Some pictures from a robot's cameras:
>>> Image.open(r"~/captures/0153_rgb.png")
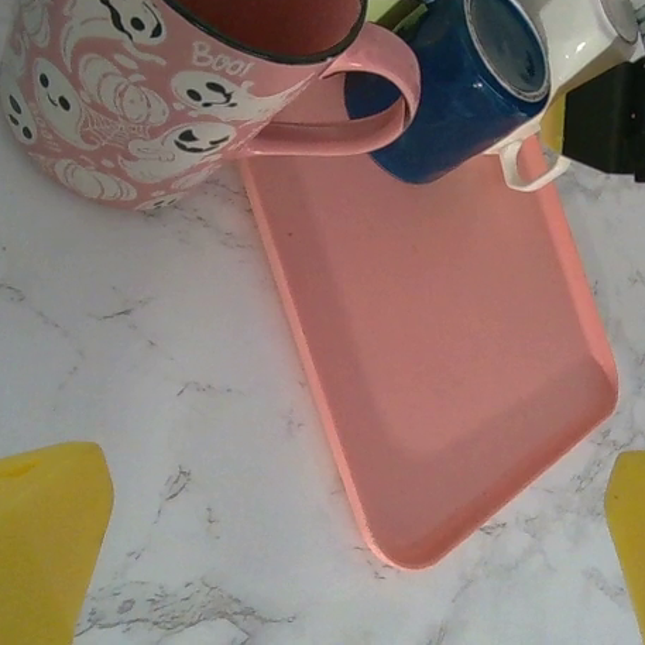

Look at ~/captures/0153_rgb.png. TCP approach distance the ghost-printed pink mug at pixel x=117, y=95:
9.6 cm.
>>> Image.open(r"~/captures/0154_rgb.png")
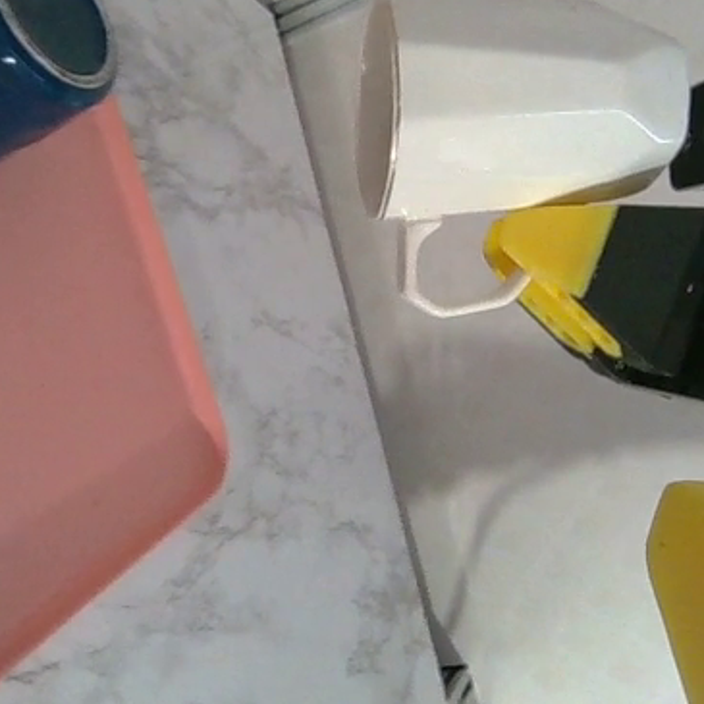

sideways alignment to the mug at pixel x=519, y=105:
Right: 6.6 cm.
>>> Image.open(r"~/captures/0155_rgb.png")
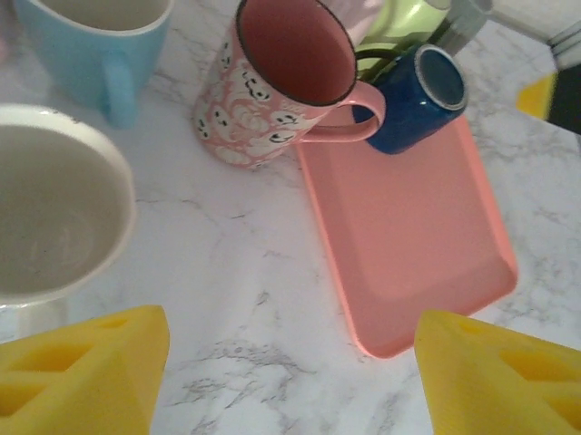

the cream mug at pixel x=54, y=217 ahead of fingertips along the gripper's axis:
13.4 cm.
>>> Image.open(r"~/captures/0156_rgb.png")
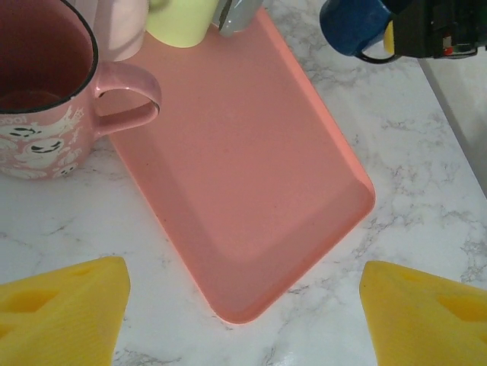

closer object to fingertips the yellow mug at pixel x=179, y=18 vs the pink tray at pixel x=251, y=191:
The pink tray.
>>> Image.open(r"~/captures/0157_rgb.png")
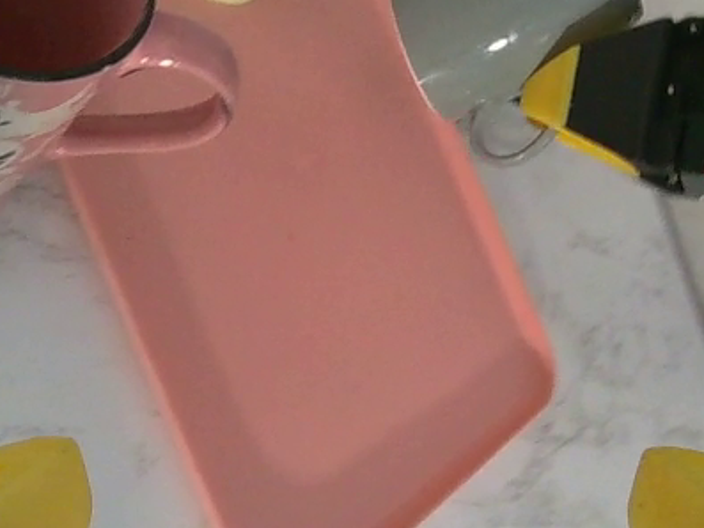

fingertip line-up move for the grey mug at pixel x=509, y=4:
Right: 6.2 cm, up: 2.3 cm.
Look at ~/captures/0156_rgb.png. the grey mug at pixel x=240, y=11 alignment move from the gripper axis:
Left: 1.0 cm, up: 7.5 cm.
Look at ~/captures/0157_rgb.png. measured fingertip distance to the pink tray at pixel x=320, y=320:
25.7 cm.
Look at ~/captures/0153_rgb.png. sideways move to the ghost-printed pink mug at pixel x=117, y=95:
Left: 7.0 cm.
